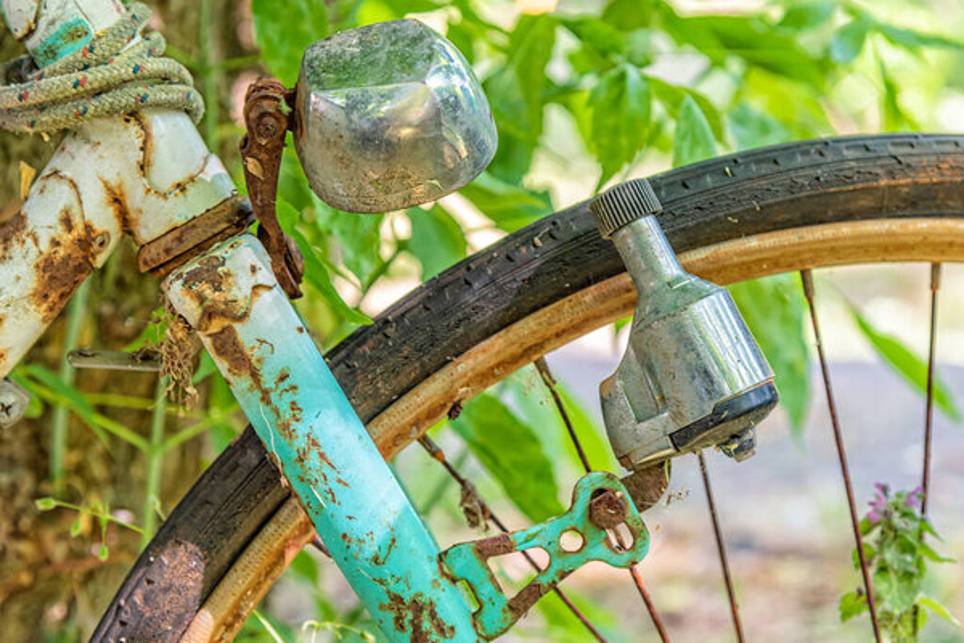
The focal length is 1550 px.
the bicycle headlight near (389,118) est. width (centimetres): 7.9
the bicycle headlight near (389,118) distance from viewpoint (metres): 0.624
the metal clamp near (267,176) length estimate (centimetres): 9.1
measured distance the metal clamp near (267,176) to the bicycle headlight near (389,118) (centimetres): 6.9
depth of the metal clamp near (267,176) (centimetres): 66.2
